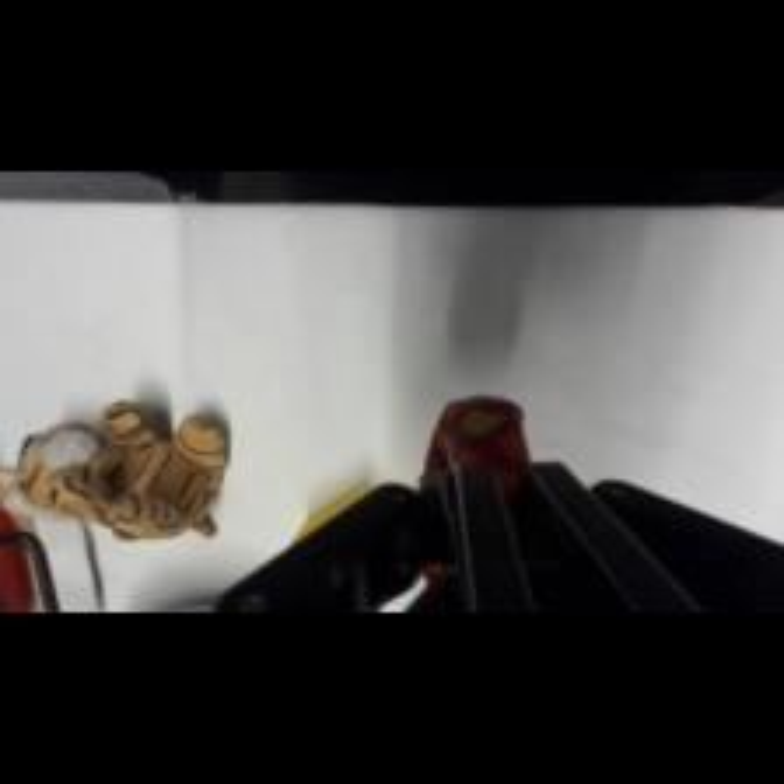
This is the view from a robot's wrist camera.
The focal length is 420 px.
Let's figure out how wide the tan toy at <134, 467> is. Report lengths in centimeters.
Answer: ~8cm
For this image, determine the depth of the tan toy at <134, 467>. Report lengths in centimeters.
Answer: ~28cm
